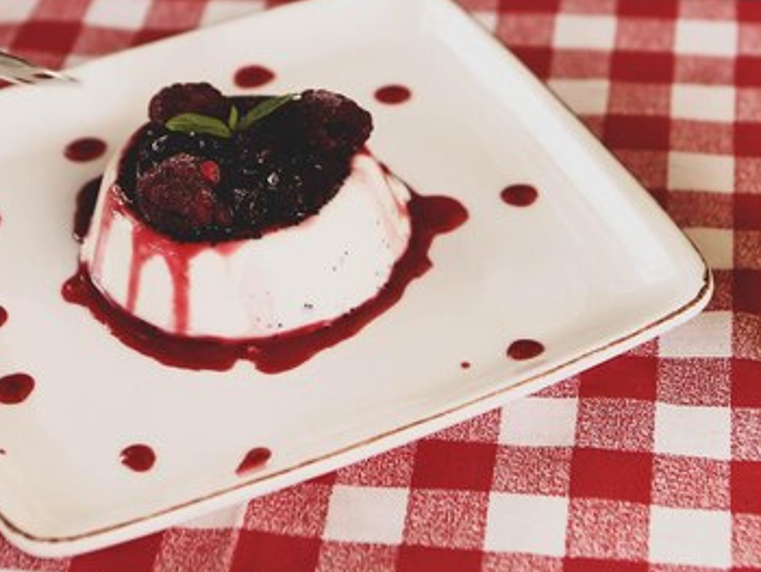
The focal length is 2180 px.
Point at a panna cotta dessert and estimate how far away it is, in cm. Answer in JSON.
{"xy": [246, 218], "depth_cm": 55.5}
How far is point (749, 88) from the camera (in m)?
0.666
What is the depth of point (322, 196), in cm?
56.3
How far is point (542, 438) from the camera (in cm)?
54.3
